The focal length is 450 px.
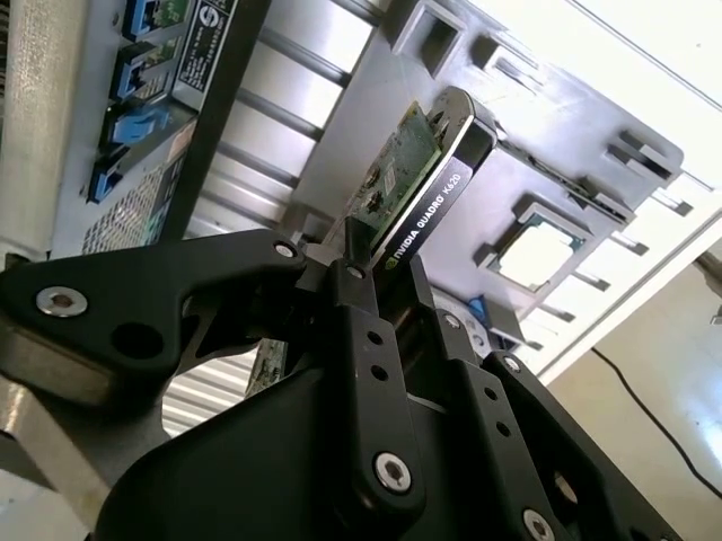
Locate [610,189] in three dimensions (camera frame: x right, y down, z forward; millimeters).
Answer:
(172, -55, 304)

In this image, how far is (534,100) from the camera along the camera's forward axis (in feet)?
0.893

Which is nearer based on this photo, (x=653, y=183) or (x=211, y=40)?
(x=211, y=40)

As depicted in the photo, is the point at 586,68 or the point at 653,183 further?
the point at 653,183

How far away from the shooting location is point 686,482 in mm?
2024

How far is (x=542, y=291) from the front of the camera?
356mm

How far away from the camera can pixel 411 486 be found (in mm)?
62

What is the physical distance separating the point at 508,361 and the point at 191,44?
9.54 inches

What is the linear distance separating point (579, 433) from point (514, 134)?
0.754 feet

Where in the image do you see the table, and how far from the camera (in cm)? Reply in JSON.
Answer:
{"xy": [645, 338], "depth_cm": 154.5}

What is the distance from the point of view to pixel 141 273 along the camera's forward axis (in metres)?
0.079

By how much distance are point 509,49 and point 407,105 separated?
0.219 feet

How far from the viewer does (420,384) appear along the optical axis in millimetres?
107

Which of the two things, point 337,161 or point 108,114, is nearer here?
point 108,114

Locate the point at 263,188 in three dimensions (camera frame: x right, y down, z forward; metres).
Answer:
(-0.069, -0.058, 0.320)

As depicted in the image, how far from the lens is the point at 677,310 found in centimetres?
147.4

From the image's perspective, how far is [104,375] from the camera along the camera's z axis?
6.1cm
